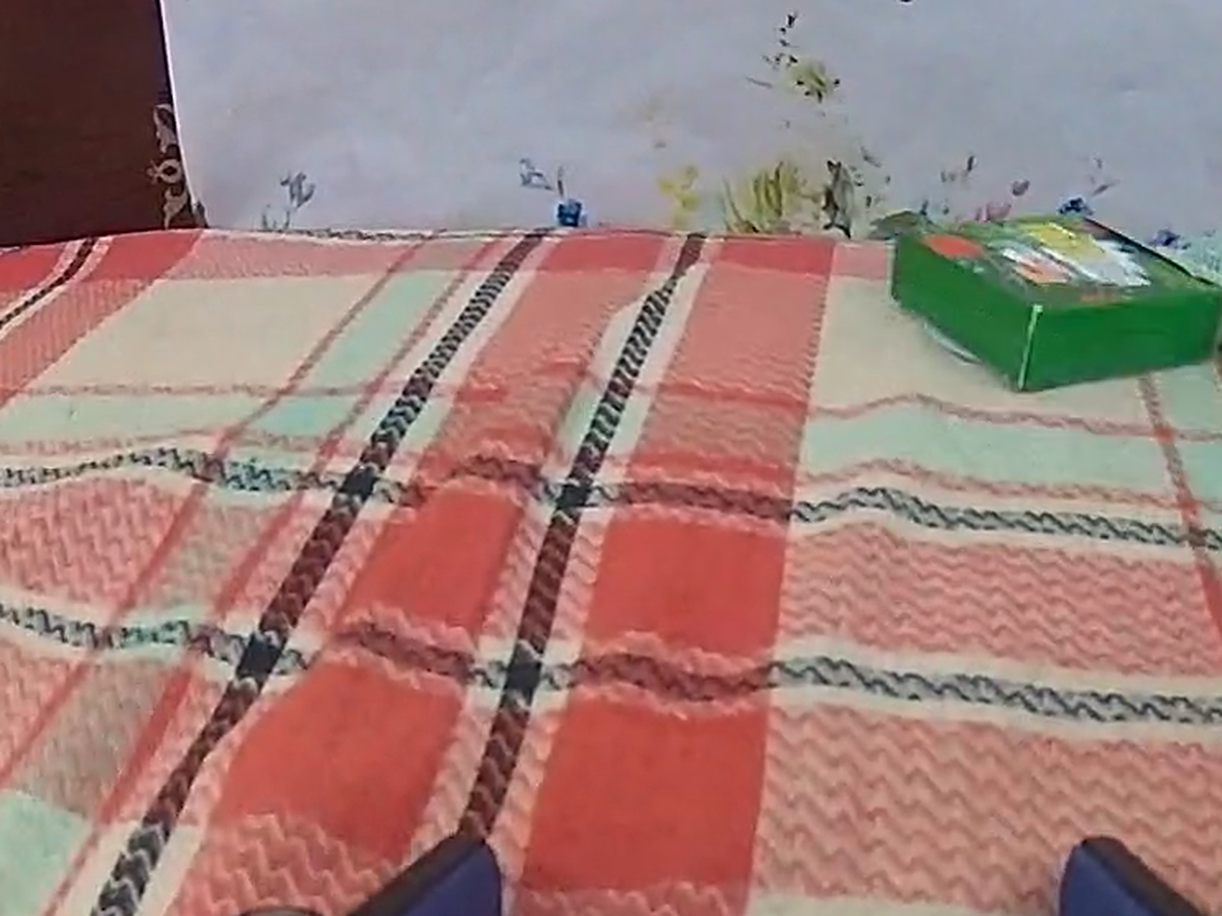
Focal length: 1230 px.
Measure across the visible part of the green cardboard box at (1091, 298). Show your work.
True size ≈ 7.0 cm
Endpoints: (912, 315), (1209, 287)
Size in pixels = √((1209 - 912)² + (315 - 287)²) = 298 px
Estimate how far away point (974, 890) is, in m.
0.149
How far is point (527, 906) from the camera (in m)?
0.144
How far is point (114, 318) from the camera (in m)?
0.279
